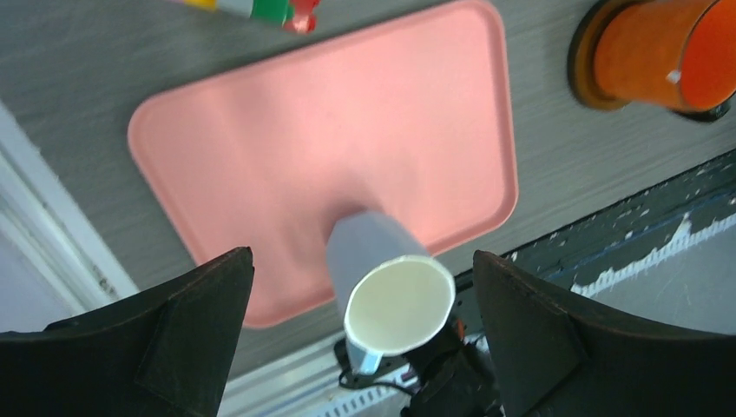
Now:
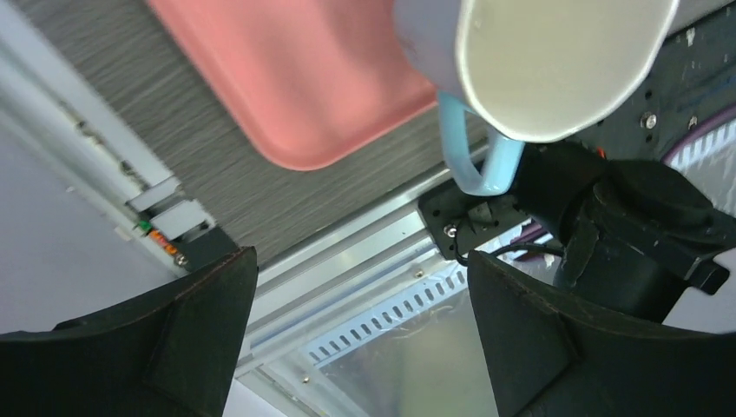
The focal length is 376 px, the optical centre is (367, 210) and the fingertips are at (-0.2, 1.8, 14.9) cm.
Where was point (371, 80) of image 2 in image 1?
[309, 273]
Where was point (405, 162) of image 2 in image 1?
[328, 321]
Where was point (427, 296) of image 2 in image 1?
[335, 413]
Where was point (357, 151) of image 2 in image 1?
[294, 313]
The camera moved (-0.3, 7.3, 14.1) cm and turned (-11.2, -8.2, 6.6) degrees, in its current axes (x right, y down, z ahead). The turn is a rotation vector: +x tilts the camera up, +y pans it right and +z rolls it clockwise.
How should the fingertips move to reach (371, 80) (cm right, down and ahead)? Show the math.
Same point in image 1: (309, 273)
Lens distortion: small
With the camera's turn undone = (309, 273) rotated by (11.2, 8.2, -6.6) degrees = (367, 202)
Disparity in y = 202 - 80 = 122 px
Pixels from centre = 202 - 210 = -8 px
Depth = (focal length * move down - pixels from centre * move ahead) / disparity = (376 * 7.3 - (-8) * 14.1) / 122 = (2744.8 - (-112.8)) / 122 = 2857.6 / 122 = 23.4 cm
Right of the camera = (x - centre x) * depth / focal length = (371 - 367) * 23.4 / 376 = 0.2 cm
Down from the camera = (y - centre y) * depth / focal length = (80 - 210) * 23.4 / 376 = -8.1 cm
Offset = (right, down, depth) - fingertips = (0.2, -8.1, 23.4) - (-0.2, 1.8, 14.9) = (0.4, -9.9, 8.5) cm
Would the fingertips close on that exact spot? no
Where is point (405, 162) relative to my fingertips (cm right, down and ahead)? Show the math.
Same point in image 1: (328, 321)
Lens distortion: small
With the camera's turn undone = (328, 321) rotated by (11.2, 8.2, -6.6) degrees = (391, 245)
Disparity in y = 245 - 162 = 83 px
Pixels from centre = 245 - 210 = 35 px
Depth = (focal length * move down - pixels from centre * move ahead) / disparity = (376 * 7.3 - 35 * 14.1) / 83 = (2744.8 - 493.5) / 83 = 2251.3 / 83 = 27.1 cm
Right of the camera = (x - centre x) * depth / focal length = (405 - 367) * 27.1 / 376 = 2.7 cm
Down from the camera = (y - centre y) * depth / focal length = (162 - 210) * 27.1 / 376 = -3.5 cm
Offset = (right, down, depth) - fingertips = (2.7, -3.5, 27.1) - (-0.2, 1.8, 14.9) = (2.9, -5.3, 12.2) cm
Would the fingertips close on that exact spot? no
